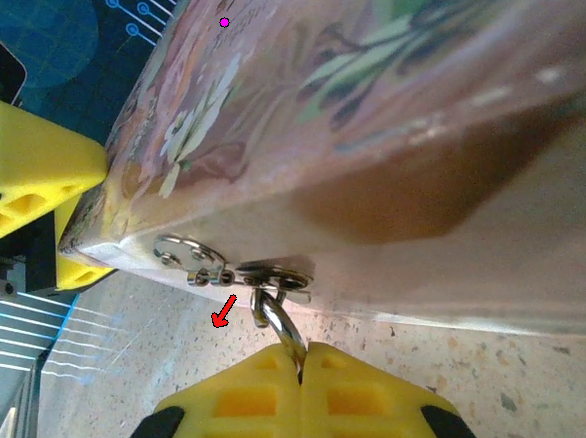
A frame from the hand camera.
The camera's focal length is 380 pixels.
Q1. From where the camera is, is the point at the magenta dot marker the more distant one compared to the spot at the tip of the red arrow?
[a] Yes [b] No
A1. b

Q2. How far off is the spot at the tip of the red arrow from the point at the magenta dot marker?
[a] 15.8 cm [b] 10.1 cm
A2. a

